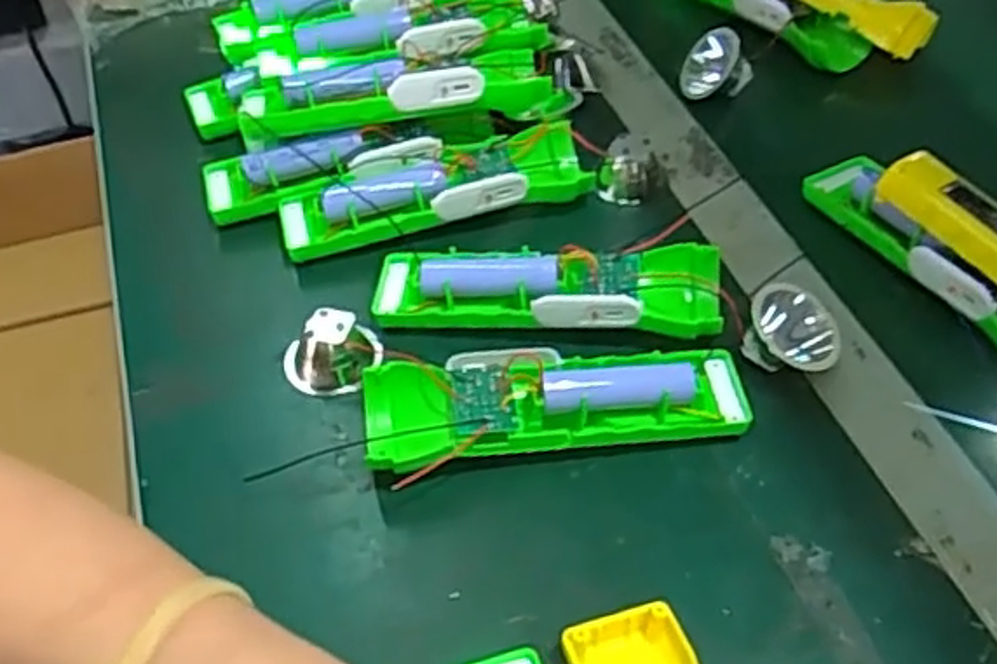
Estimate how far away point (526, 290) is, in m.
0.454
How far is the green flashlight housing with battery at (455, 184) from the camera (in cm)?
52.1
